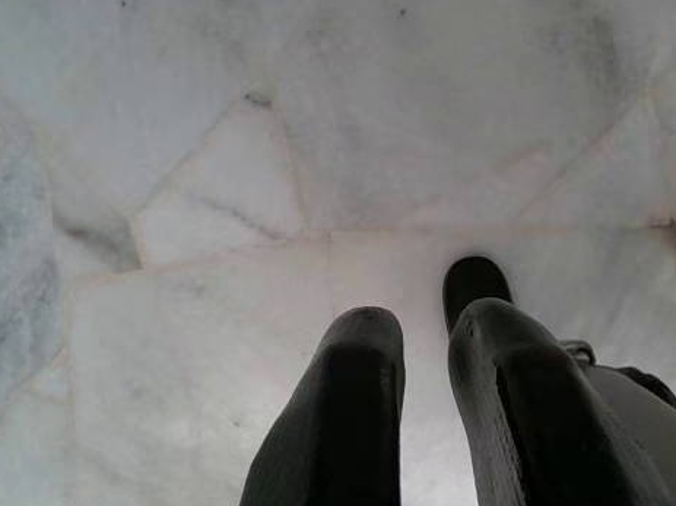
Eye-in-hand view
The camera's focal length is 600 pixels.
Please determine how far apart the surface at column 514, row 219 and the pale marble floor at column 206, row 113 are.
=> I'd say 36.4 centimeters.
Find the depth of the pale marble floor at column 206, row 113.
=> About 69.5 centimeters from the camera.
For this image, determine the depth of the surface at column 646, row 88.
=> Estimated at 61.0 centimeters.
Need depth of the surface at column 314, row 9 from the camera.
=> That's 67.1 centimeters.
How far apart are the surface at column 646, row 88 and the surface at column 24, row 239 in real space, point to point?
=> About 72.7 centimeters apart.
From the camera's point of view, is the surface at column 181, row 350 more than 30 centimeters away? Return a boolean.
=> true
